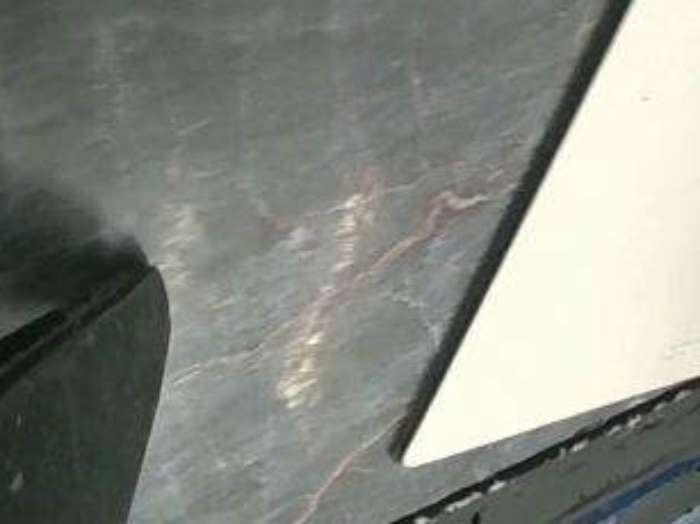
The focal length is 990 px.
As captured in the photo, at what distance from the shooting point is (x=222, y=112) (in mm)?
142

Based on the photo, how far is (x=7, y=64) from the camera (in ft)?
0.39

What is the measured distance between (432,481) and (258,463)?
76 millimetres

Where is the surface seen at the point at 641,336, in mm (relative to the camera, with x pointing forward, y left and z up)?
(283, -85, -22)

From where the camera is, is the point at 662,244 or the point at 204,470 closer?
the point at 204,470

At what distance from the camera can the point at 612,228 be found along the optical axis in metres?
0.23

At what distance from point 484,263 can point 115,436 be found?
0.10 metres

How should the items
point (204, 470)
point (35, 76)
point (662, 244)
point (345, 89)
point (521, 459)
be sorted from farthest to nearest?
1. point (521, 459)
2. point (662, 244)
3. point (204, 470)
4. point (345, 89)
5. point (35, 76)

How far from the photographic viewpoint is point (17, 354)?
112mm

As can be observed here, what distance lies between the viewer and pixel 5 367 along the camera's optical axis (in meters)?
0.11

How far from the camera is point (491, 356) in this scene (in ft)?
0.78

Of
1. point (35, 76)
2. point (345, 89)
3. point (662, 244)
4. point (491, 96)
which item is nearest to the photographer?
point (35, 76)

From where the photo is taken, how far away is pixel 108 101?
12.9 centimetres

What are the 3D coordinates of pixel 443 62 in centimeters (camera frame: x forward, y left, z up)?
(16.4, -1.6, 3.4)

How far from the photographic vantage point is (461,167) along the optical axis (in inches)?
7.36

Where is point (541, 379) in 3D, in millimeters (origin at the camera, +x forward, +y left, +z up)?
(262, -51, -31)

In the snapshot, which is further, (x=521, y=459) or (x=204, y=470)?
(x=521, y=459)

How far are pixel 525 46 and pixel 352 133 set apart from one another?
0.127 ft

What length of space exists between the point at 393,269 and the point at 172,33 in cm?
8.0

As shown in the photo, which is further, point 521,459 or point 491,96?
point 521,459

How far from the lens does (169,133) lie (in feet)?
0.46

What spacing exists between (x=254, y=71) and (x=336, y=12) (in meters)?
0.01
